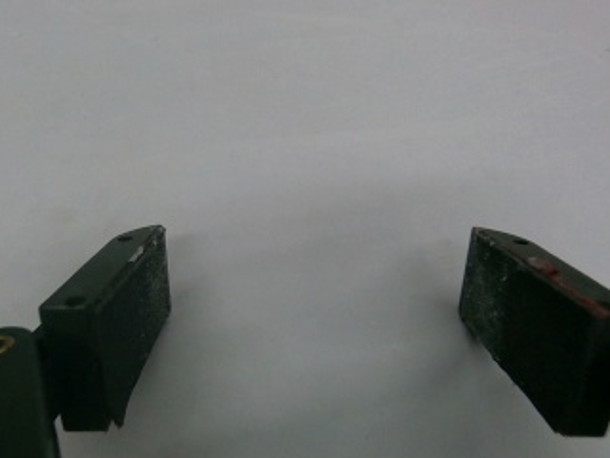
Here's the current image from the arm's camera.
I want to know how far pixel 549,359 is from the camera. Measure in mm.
72 millimeters
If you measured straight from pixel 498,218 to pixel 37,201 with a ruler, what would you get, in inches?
5.5 inches
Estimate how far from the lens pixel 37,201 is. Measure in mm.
122 millimeters
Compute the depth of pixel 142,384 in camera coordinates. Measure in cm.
10.0 centimeters
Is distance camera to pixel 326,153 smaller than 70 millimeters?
No
